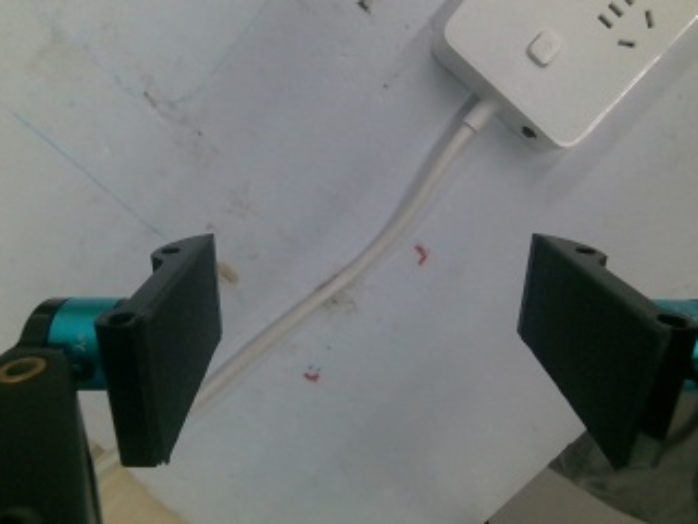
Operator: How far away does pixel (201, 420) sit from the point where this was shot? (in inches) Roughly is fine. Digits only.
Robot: 11
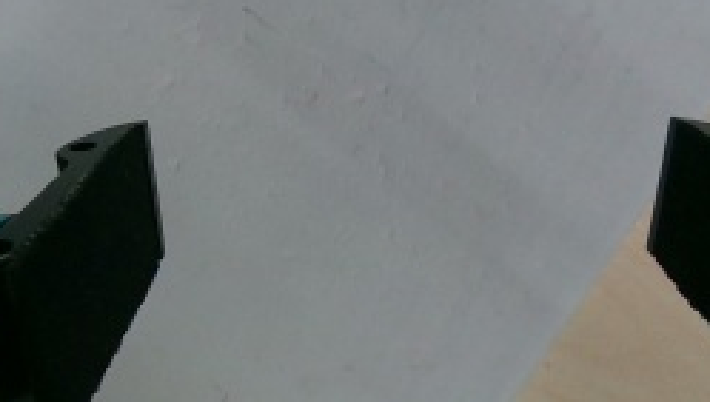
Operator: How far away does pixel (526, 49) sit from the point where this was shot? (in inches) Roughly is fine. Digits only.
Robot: 10
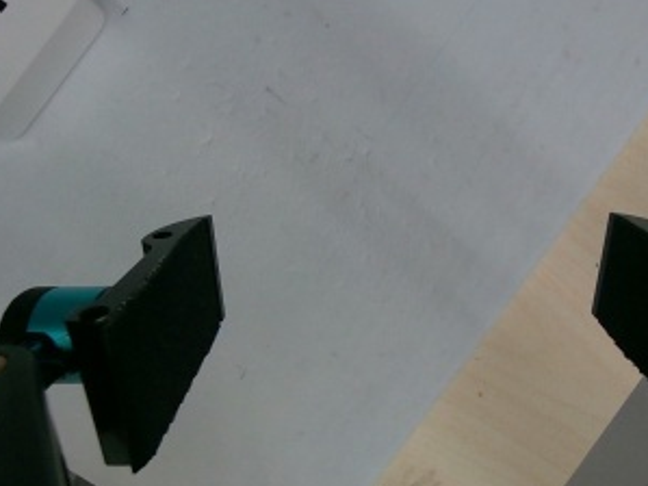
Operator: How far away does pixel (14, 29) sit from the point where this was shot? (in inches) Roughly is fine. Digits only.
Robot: 9
